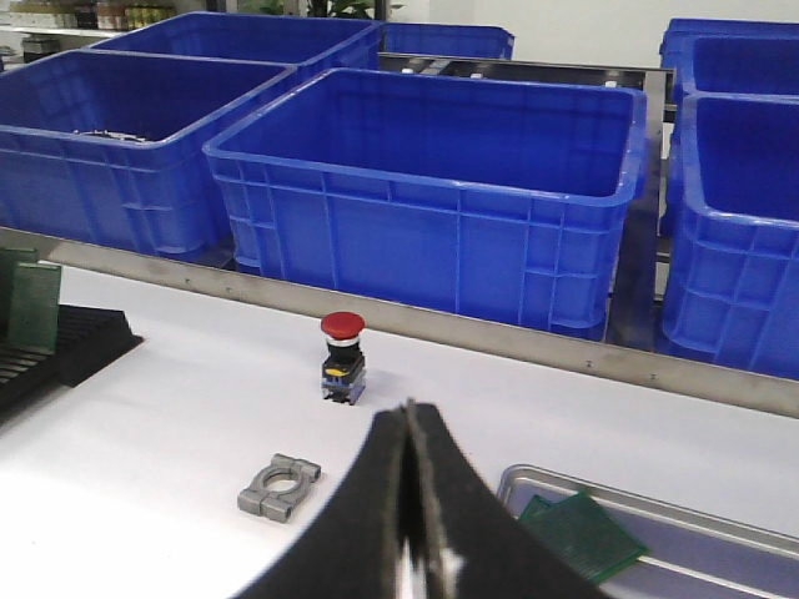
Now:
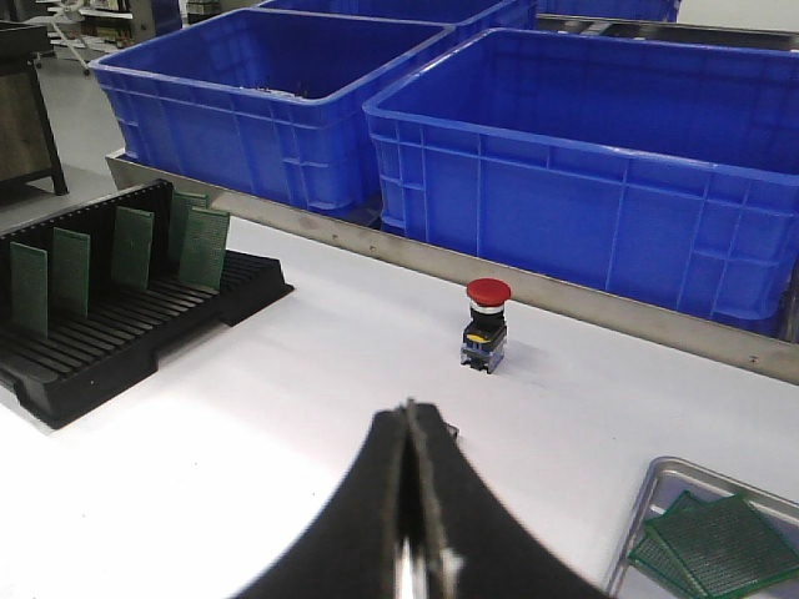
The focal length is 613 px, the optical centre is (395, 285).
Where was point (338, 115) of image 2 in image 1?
[179, 157]
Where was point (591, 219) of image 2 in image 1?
[435, 246]
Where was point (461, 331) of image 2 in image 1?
[319, 366]
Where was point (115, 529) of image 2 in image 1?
out of view
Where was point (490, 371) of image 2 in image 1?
[352, 402]
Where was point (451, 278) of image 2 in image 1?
[310, 313]
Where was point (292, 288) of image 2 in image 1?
[141, 340]
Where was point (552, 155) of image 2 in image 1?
[392, 189]
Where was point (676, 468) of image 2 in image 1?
[526, 475]
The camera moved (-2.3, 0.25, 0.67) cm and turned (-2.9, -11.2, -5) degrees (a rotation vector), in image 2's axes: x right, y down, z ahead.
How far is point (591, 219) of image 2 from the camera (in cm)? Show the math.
In image 1: (435, 246)
Lens distortion: small
Corrected for the turn = (435, 246) rotated by (2.9, 11.2, 5) degrees = (564, 222)
Shift in x = 564 - 591 = -27 px
Pixels from centre = 564 - 395 = 169 px
Depth = (focal length * move right - pixels from centre * move ahead) / shift = (613 * (-2.3) - 169 * 0.67) / (-27) = (-1409.9 - 113.23) / (-27) = -1523.13 / (-27) = 56.4 cm
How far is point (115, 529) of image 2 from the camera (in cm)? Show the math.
In image 1: out of view, so can't triangulate
Estimated depth: about 39.8 cm
